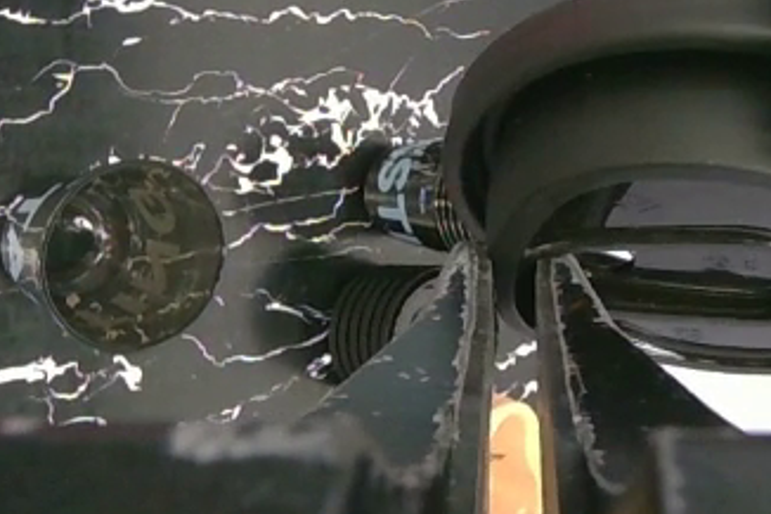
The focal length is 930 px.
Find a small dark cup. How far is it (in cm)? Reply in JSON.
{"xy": [119, 252], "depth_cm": 50.1}
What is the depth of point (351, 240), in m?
0.625
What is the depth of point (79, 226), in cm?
49.1
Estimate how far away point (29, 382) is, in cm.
47.5
